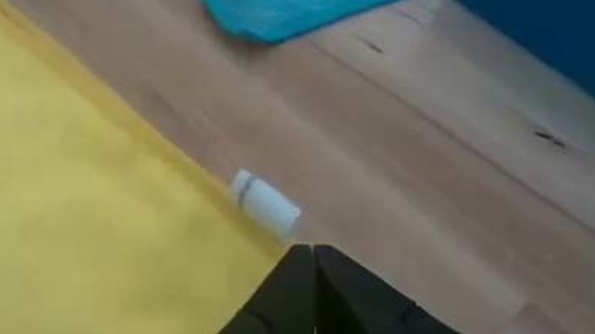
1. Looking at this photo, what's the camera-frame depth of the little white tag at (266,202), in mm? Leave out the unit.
154
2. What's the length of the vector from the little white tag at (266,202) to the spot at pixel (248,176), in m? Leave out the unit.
0.016
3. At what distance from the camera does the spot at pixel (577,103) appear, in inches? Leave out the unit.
7.5
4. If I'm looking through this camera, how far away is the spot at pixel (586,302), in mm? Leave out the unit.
143
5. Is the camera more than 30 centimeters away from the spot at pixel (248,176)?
No.
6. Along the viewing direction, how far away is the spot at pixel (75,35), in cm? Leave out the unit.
21.6
